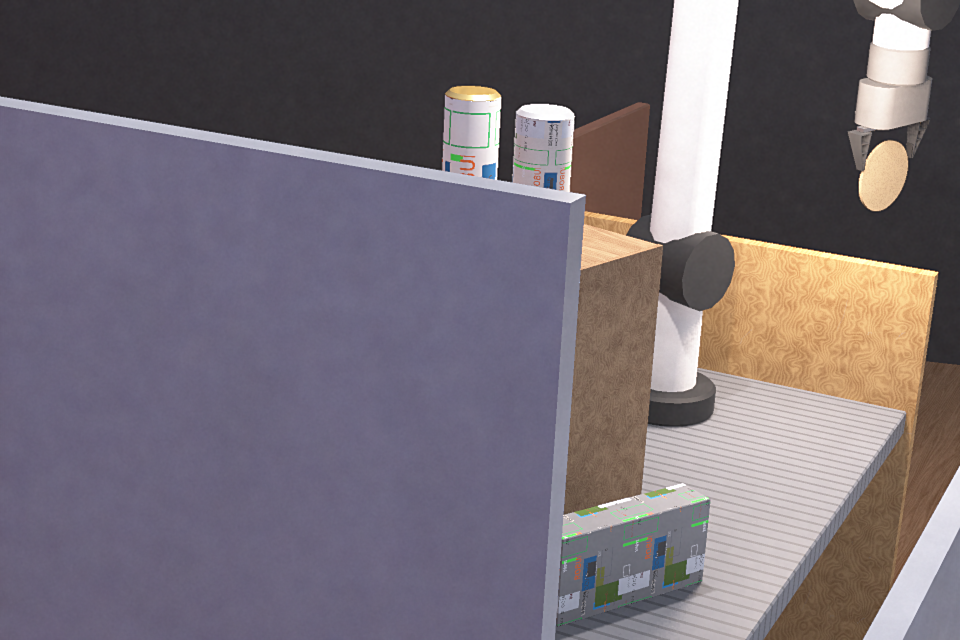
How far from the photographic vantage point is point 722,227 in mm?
4267

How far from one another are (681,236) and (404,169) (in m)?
0.97

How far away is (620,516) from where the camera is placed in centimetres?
143.3

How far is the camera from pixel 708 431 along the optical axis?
1853 mm

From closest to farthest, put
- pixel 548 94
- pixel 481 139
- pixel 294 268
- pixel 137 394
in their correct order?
pixel 294 268 < pixel 137 394 < pixel 481 139 < pixel 548 94

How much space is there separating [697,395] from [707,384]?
4.1 cm

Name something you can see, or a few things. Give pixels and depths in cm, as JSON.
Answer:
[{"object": "coaster", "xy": [883, 175], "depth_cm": 208.8}]

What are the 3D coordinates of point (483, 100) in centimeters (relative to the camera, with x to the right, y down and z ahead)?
(0.3, -20.6, 150.2)

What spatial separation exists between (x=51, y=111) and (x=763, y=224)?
11.249 ft

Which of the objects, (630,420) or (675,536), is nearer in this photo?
(675,536)

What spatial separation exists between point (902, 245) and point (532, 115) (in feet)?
9.66

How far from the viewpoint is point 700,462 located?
1769 mm

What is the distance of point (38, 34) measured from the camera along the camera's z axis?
4490 millimetres

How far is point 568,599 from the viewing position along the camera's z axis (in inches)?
55.56

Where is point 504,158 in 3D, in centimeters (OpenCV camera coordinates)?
(6.6, -43.7, 432.9)

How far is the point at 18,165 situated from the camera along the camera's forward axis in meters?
0.98

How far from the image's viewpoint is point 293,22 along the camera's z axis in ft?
14.21

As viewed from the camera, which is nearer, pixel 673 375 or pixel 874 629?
pixel 874 629
